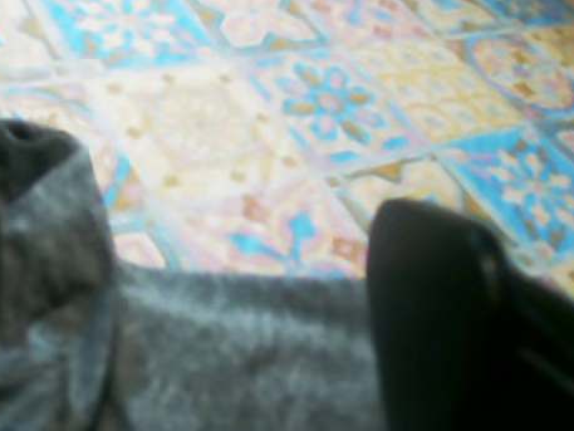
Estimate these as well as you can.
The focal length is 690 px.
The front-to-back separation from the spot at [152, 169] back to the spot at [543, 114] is 16 cm.
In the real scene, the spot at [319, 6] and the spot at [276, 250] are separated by 21 cm, point to point.
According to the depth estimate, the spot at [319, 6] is 45 cm from the camera.
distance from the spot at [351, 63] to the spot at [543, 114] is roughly 13 cm
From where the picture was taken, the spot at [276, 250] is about 30 cm away.
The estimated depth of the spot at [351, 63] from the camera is 42 cm.
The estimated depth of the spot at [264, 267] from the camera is 29 cm.
